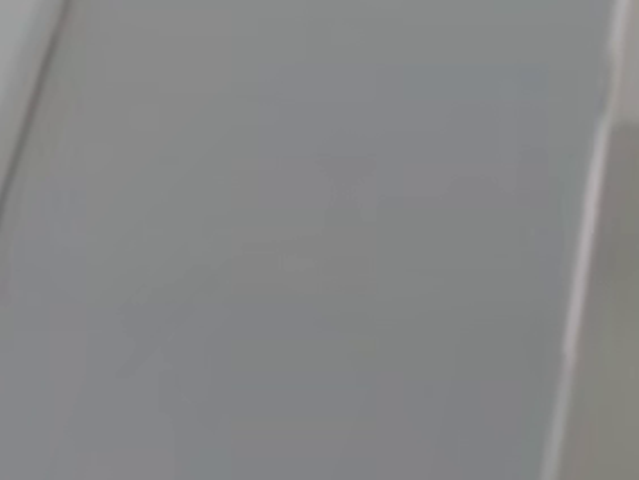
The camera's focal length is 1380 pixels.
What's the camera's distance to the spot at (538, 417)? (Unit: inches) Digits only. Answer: 32.7
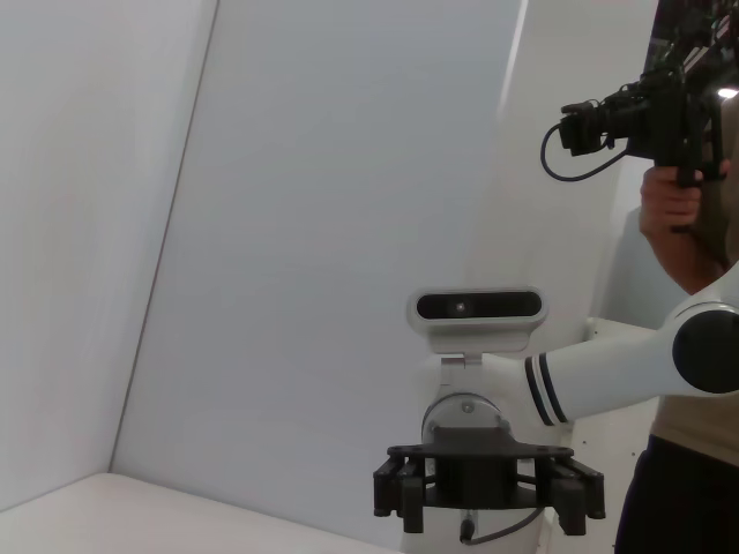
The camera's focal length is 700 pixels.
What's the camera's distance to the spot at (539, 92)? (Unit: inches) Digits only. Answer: 72.8
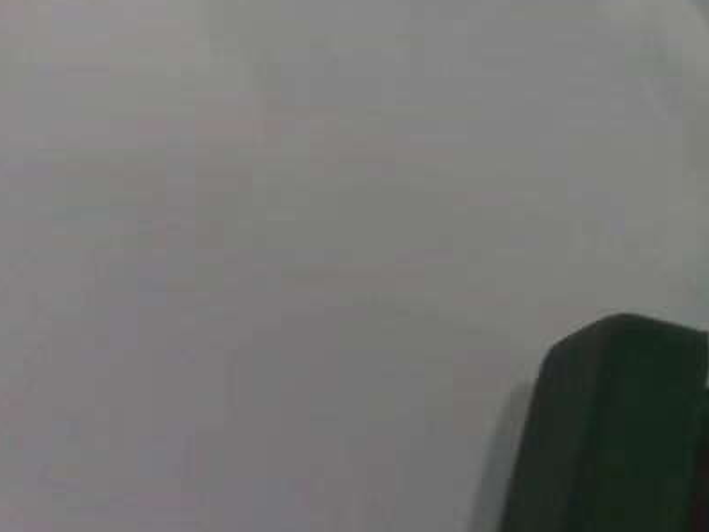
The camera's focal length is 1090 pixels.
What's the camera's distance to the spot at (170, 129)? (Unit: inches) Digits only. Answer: 16.7
